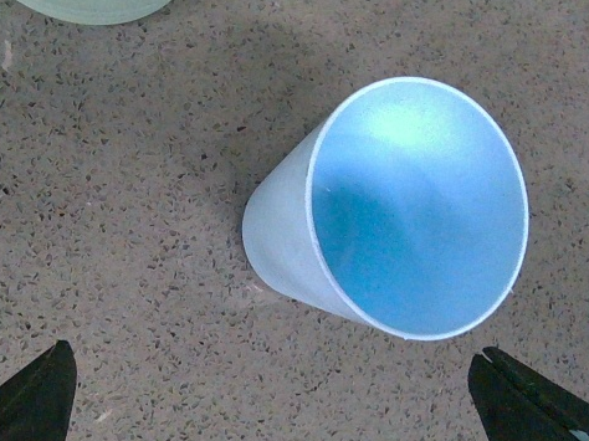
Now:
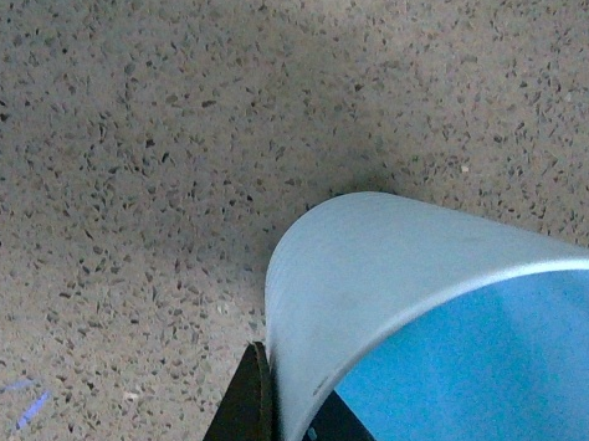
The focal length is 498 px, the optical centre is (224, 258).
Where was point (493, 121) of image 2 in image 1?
hidden
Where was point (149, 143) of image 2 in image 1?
[205, 156]
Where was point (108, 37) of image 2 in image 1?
[173, 85]
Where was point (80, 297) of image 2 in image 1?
[163, 267]
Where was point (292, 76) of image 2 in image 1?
[295, 109]
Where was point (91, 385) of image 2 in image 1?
[174, 334]
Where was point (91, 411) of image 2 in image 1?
[175, 354]
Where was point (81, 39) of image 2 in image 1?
[154, 86]
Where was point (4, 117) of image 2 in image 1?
[105, 140]
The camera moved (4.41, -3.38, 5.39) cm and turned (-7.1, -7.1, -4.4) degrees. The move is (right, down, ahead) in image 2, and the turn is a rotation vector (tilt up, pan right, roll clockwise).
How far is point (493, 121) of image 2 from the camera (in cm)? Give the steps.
Same point in image 1: hidden, so can't triangulate
Depth ≈ 17.1 cm
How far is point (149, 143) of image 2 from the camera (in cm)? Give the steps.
Same point in image 1: (205, 156)
Lens distortion: small
Corrected for the turn = (205, 156) rotated by (7.1, 7.1, 4.4) degrees = (278, 90)
Disparity in x = 278 − 149 = 129 px
Pixels from centre = 278 − 224 = 54 px
Depth = (focal length × move right − pixels from centre × move ahead) / disparity = (498 × 4.41 − 54 × 5.39) / 129 = (2196.18 − 291.06) / 129 = 1905.12 / 129 = 14.8 cm
